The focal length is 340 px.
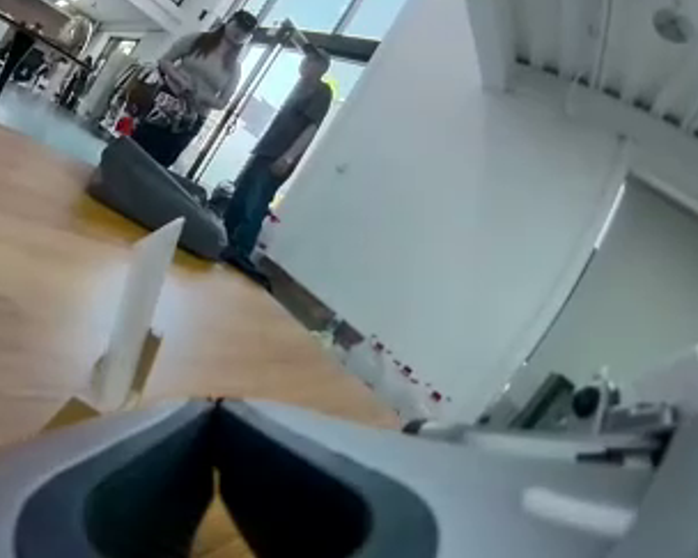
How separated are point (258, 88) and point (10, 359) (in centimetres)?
401.7

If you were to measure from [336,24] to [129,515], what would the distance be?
4.72 m

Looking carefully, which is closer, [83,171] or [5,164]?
[5,164]

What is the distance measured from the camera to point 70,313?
0.23 m

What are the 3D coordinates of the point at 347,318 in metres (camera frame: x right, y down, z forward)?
(-0.004, 0.304, 2.837)

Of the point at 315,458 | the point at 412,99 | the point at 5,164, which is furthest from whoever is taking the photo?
the point at 412,99

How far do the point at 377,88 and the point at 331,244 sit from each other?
151.8 centimetres

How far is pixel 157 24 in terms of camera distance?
14.041 feet

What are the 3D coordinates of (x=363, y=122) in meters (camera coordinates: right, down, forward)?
(0.197, -1.380, 3.057)

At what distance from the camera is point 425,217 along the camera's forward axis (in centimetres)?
277.0

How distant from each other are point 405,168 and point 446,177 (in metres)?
0.34

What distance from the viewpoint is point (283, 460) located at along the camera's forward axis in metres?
0.08

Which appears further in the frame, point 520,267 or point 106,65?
point 106,65

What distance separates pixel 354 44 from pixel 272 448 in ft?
14.07

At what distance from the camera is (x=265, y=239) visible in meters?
3.21

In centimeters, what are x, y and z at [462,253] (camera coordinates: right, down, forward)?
(81.7, -16.7, 264.8)

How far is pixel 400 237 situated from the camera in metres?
2.81

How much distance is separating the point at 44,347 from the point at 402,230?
273.5cm

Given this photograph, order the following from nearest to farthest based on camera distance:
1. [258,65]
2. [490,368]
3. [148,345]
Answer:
[148,345] → [490,368] → [258,65]

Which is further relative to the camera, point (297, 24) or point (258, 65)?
point (297, 24)

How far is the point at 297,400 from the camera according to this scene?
423 mm

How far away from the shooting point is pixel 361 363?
261.7 cm

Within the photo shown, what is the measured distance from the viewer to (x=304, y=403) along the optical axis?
1.414 ft
